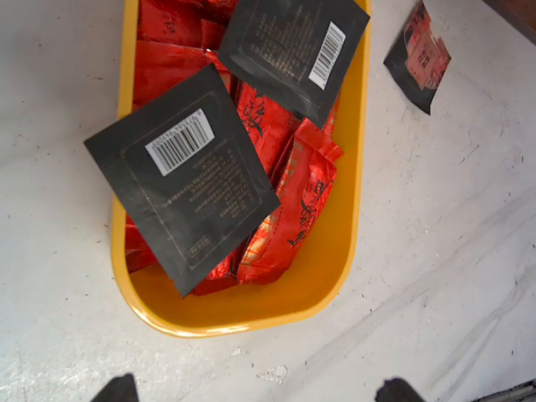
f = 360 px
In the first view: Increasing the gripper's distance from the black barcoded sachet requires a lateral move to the right.
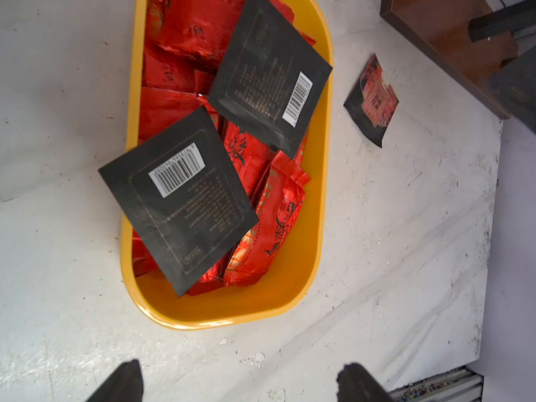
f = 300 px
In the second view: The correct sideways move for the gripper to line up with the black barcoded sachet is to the left.
